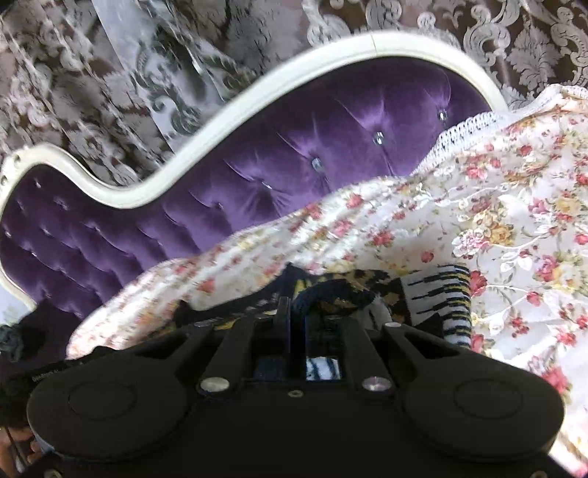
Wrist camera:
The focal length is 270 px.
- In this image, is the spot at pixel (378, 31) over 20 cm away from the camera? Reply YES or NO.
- YES
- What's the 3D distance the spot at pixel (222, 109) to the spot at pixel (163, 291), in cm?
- 31.3 cm
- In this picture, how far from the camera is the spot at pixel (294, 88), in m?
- 0.337 m
